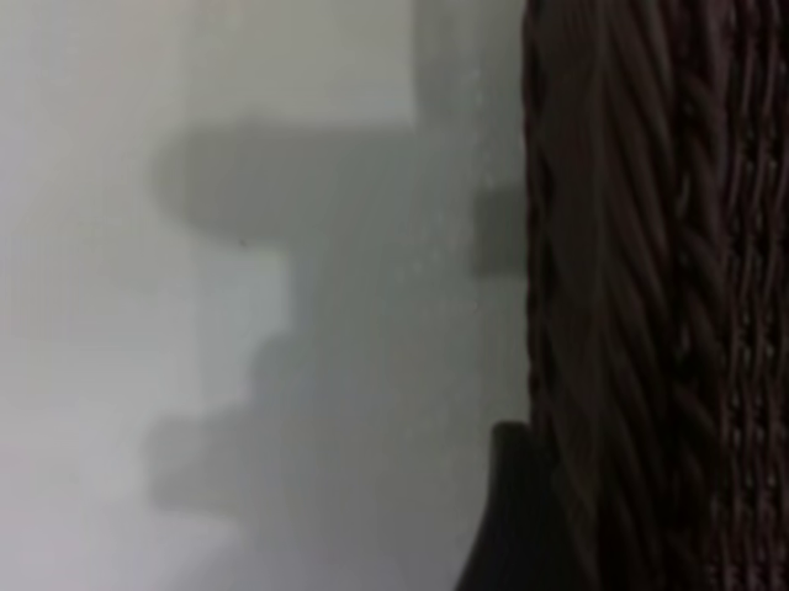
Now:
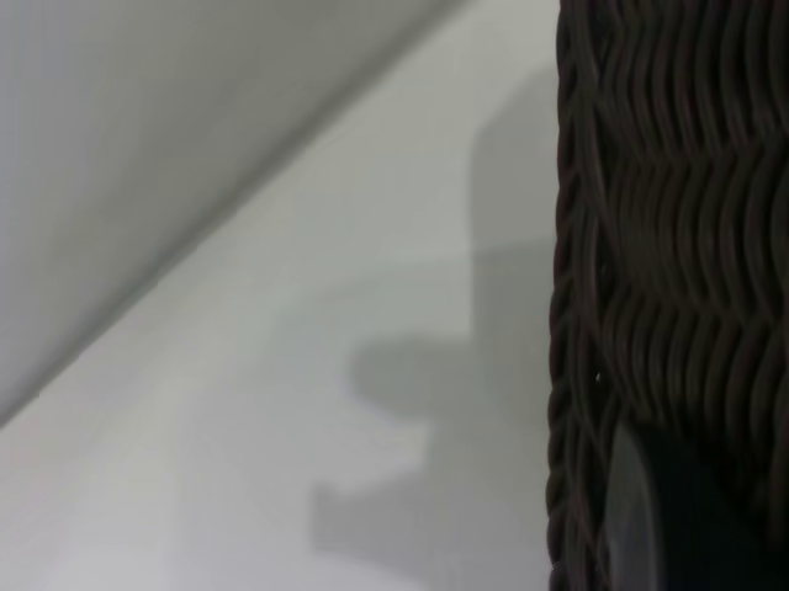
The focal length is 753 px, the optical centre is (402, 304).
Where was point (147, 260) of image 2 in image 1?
out of view
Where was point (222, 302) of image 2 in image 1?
out of view
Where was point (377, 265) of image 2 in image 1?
out of view
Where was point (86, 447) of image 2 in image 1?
out of view
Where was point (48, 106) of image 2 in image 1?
out of view
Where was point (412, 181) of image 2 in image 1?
out of view
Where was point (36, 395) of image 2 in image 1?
out of view
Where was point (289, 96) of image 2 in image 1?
out of view
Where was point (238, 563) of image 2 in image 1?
out of view
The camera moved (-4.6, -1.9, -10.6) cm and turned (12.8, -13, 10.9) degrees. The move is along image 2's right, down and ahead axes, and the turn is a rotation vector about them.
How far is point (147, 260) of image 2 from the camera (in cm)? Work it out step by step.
Match in image 1: out of view, so can't triangulate
Depth ≈ 39.0 cm
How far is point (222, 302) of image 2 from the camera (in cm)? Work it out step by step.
Match in image 1: out of view, so can't triangulate
Depth ≈ 36.8 cm
